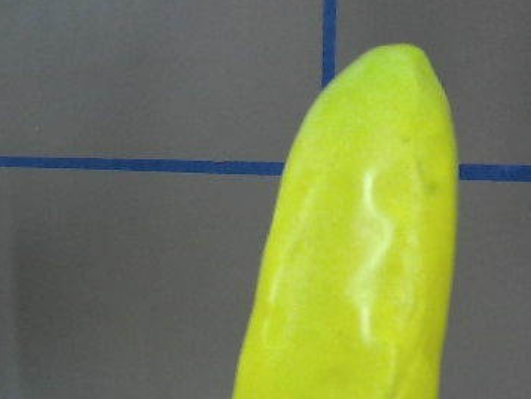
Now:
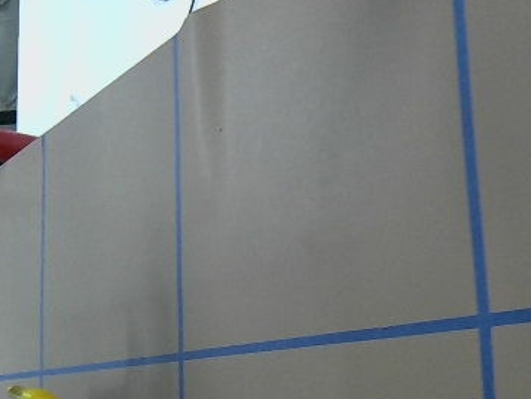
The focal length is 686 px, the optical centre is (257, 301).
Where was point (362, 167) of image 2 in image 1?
out of view
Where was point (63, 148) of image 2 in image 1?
out of view
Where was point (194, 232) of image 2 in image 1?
out of view
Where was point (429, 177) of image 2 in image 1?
out of view
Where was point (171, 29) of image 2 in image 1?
out of view
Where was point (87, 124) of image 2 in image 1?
out of view
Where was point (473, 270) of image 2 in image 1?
hidden
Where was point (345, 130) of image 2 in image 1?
out of view
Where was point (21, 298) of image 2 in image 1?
out of view
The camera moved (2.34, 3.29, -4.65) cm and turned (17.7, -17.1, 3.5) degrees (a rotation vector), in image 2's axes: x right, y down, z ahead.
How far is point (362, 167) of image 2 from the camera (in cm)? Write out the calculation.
In image 1: out of view, so can't triangulate
Depth by eye ~ 60.9 cm
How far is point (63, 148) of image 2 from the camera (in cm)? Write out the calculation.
In image 1: out of view, so can't triangulate
Depth by eye ~ 110.2 cm
